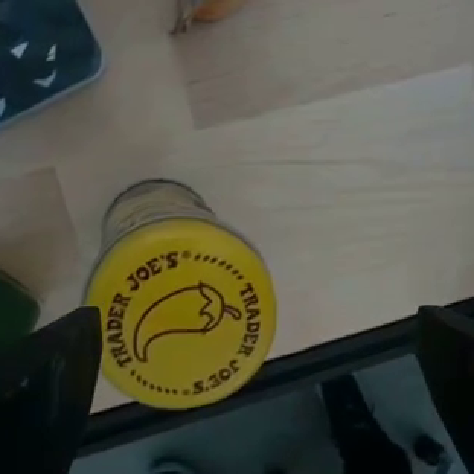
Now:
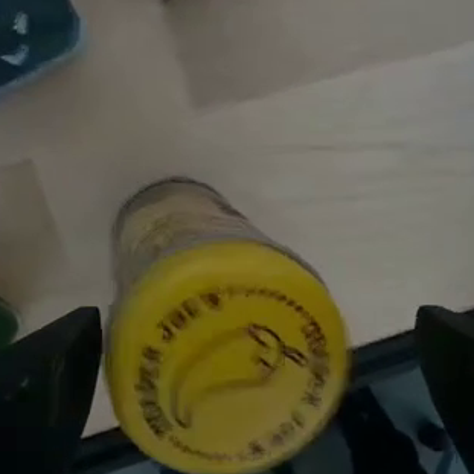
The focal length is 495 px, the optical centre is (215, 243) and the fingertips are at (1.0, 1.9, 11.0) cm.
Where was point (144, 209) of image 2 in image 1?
[129, 200]
